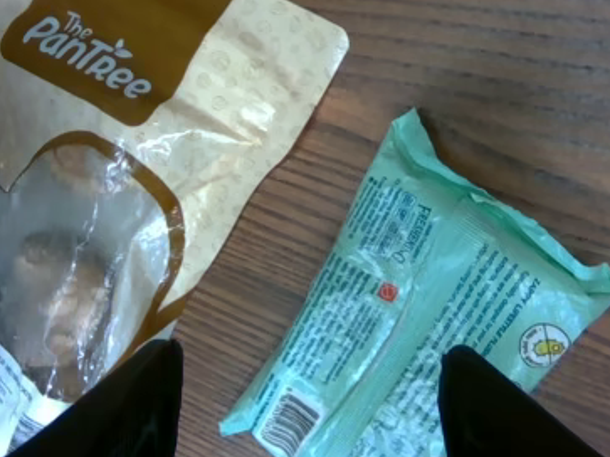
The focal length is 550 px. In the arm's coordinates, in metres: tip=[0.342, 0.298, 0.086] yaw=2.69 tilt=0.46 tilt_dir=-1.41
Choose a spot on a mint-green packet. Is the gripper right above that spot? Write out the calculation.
Mint-green packet: pixel (447, 274)
Going straight down, the gripper lands at: (379, 277)
Gap right in the picture ~ 0.020 m
Gap up in the picture ~ 0.003 m
Picture right, in the arm's axes = (cos(yaw), sin(yaw)) = (cos(2.69), sin(2.69)) = (-0.900, 0.436)
Picture up, in the arm's axes = (-sin(yaw), cos(yaw)) = (-0.436, -0.900)
Move = gap right * picture right + gap up * picture up = 0.020 * (-0.900, 0.436) + 0.003 * (-0.436, -0.900) = (-0.019, 0.006) m
New position = tip + move = (0.342, 0.298) + (-0.019, 0.006) = (0.323, 0.304) m
Distance to move = sqrt((-0.019)**2 + 0.006**2) = 0.01992 m
Lined up (within 0.02 m)? 0.01992 < 0.02, so yes
